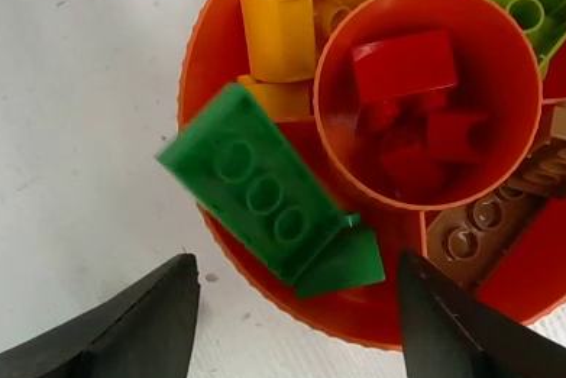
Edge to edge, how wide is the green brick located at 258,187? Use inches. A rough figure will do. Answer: 1
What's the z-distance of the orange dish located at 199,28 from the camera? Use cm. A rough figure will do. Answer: 18
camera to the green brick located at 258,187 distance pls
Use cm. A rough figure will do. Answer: 17
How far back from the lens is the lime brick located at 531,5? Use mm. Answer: 191
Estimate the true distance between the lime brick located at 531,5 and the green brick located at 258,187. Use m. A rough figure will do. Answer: 0.11
